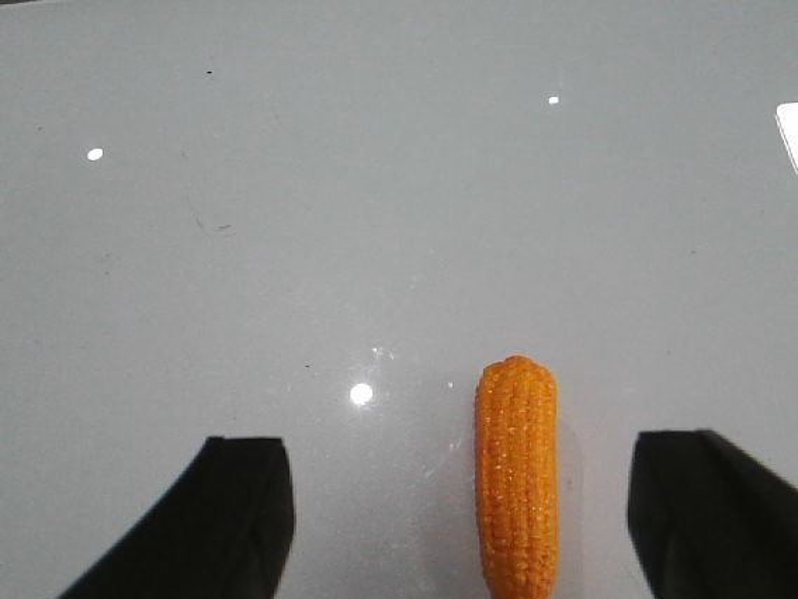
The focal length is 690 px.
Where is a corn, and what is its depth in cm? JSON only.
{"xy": [516, 487], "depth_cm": 34.0}
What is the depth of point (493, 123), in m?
0.58
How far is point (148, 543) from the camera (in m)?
0.09
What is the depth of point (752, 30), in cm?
61.0
